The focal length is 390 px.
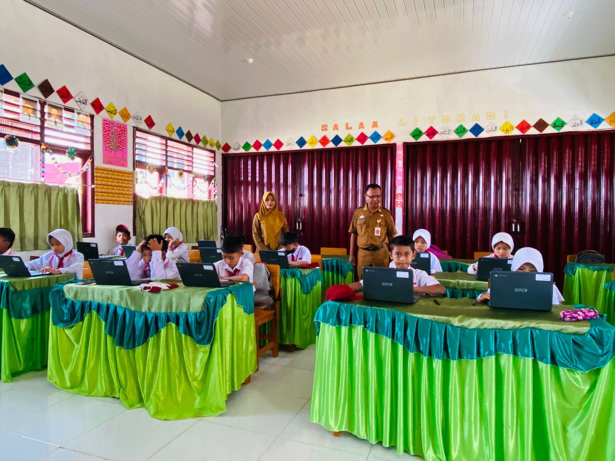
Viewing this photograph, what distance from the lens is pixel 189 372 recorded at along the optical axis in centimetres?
245

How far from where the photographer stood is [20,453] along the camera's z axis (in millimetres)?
2074

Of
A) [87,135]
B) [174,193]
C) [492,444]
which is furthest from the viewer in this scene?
[174,193]

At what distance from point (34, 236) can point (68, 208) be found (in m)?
0.51

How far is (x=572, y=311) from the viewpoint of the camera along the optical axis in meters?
1.91

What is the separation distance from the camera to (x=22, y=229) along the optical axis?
171 inches

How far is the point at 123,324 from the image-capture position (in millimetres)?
2561

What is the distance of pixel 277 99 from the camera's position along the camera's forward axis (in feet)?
23.9

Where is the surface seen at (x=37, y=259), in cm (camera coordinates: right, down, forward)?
(-268, 29, 385)

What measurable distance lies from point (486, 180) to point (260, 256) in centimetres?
402

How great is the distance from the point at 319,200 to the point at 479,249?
2.78 m

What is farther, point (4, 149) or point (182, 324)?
point (4, 149)

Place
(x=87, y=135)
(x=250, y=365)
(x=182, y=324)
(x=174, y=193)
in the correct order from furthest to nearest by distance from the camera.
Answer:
1. (x=174, y=193)
2. (x=87, y=135)
3. (x=250, y=365)
4. (x=182, y=324)

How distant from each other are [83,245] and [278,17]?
3.54 meters

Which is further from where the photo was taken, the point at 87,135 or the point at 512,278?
the point at 87,135

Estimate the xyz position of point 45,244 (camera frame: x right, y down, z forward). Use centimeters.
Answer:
(-310, 17, 460)

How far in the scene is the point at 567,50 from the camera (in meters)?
5.35

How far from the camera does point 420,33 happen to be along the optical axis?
4906 mm

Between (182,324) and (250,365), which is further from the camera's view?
(250,365)

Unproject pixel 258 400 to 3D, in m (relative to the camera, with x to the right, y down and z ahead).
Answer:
(-0.34, 1.19, 2.72)

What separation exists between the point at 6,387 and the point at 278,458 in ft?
7.38

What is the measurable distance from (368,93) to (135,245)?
176 inches

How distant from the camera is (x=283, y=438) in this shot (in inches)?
88.8
